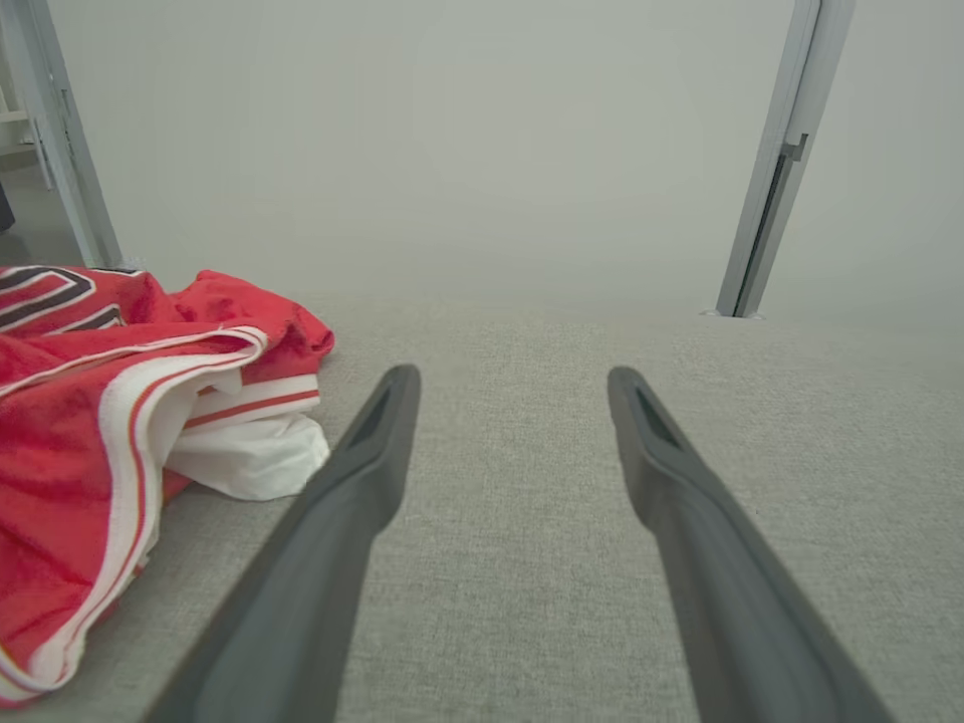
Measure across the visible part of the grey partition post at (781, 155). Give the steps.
Physical span ≈ 6.5 cm
Edge pixels: (758, 149), (804, 162)
Span in pixels = √((804 − 758)² + (162 − 149)²) = 48 px
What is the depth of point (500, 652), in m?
0.180
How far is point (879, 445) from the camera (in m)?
0.284
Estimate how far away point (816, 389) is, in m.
0.335
